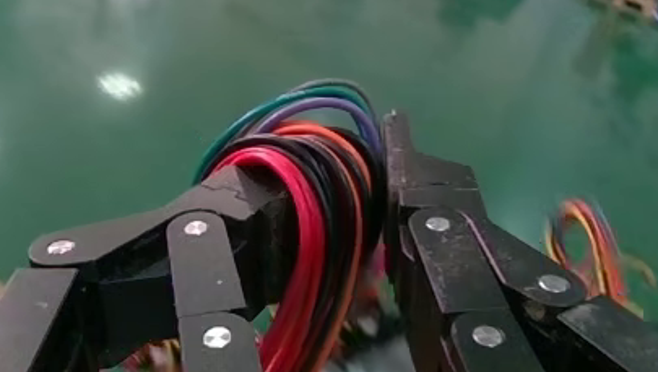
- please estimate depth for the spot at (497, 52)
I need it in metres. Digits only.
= 3.754
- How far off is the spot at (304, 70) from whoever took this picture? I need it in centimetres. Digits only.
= 293.7
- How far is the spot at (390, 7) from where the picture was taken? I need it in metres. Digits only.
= 3.824
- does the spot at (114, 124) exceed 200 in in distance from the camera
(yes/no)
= no
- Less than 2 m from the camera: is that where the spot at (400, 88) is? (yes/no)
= no
